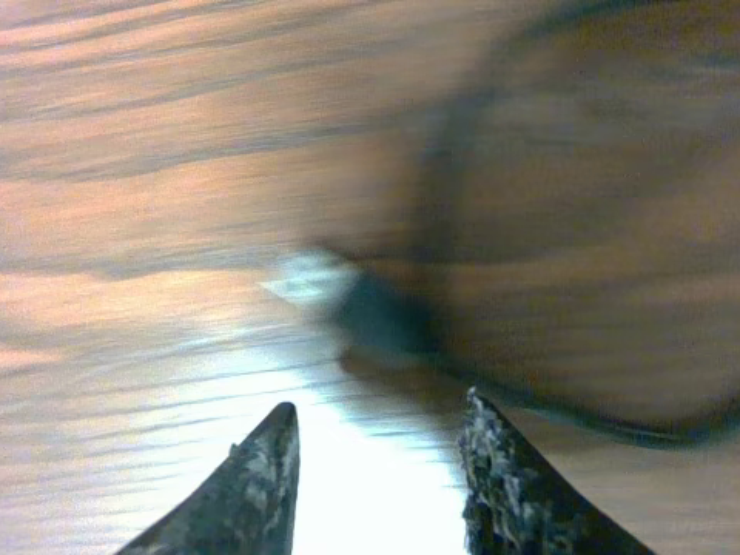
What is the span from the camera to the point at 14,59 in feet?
0.423

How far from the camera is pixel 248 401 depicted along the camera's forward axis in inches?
4.95

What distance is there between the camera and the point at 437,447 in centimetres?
12.0

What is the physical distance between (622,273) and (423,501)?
0.233 ft

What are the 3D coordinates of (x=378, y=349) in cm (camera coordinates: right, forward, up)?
(0.2, 12.0, -1.7)

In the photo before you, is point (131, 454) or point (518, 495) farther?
point (131, 454)

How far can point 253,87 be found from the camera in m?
0.121

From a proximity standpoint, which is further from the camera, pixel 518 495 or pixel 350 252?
pixel 350 252

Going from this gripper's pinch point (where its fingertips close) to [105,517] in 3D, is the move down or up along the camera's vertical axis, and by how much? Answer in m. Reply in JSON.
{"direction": "down", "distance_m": 0.030}

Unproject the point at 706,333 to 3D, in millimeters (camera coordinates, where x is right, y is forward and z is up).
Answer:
(75, 110, -12)

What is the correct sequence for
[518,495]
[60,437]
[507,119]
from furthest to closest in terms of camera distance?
1. [60,437]
2. [507,119]
3. [518,495]

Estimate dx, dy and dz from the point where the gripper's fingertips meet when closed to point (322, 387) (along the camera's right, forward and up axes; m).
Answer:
(-0.012, 0.028, 0.007)

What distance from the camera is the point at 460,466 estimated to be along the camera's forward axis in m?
0.119

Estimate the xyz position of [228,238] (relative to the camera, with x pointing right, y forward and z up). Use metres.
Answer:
(-0.035, 0.124, 0.010)

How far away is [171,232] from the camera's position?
126 mm

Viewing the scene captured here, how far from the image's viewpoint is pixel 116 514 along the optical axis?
13.3cm

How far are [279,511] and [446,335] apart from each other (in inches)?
2.26

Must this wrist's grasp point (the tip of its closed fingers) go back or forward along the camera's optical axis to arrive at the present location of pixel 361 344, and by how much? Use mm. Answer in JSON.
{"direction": "forward", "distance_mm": 26}

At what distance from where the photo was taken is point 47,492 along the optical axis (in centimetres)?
13.5

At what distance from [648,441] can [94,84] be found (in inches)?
6.29

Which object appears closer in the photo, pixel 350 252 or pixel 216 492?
pixel 216 492

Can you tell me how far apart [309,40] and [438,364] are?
3.26 inches

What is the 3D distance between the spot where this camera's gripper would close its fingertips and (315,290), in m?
0.043

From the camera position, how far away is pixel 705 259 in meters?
0.109

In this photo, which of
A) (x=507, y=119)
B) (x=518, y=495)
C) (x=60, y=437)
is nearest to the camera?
(x=518, y=495)

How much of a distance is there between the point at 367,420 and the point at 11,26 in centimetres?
13.6
